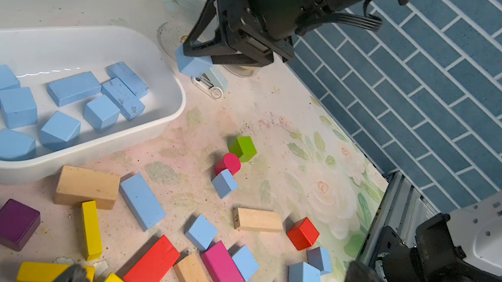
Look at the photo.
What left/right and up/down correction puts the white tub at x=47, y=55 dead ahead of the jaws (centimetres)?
21.5 to the left; 0.2 up

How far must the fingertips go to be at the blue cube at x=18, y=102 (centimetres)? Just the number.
29.7

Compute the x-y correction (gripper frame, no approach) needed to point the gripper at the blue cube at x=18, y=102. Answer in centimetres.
21.6 to the left; 2.9 down

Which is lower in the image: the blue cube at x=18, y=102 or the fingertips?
the fingertips

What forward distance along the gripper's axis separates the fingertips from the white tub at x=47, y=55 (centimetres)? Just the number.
27.2

